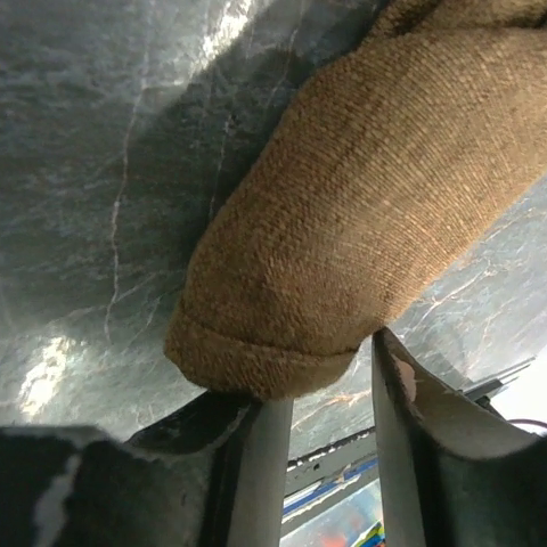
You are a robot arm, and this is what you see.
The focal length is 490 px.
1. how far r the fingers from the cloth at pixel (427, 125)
7.5 cm
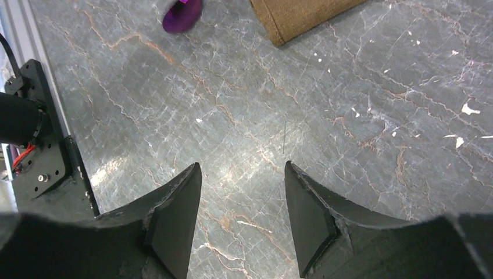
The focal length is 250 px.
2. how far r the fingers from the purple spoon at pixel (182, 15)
22.6 cm
